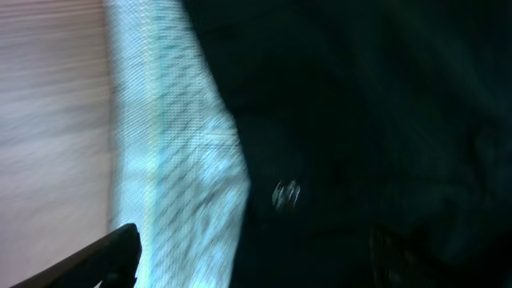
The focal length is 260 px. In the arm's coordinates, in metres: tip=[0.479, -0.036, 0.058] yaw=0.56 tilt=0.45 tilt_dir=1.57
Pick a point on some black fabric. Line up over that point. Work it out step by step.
Black fabric: at (363, 82)
Where the gripper would land: (227, 190)
Error right in the picture ≈ 0.095 m
Error up in the picture ≈ 0.070 m
Picture right, in the arm's axes = (cos(yaw), sin(yaw)) = (cos(0.56), sin(0.56)) = (0.847, 0.531)
Picture up, in the arm's axes = (-sin(yaw), cos(yaw)) = (-0.531, 0.847)
Move = error right * picture right + error up * picture up = 0.095 * (0.847, 0.531) + 0.070 * (-0.531, 0.847) = (0.043, 0.110) m
Target = tip + move = (0.479, -0.036) + (0.043, 0.110) = (0.522, 0.074) m
Distance to move = sqrt(0.043^2 + 0.110^2) = 0.118 m
Already lined up (within 0.02 m)? 0.118 >= 0.02, so no
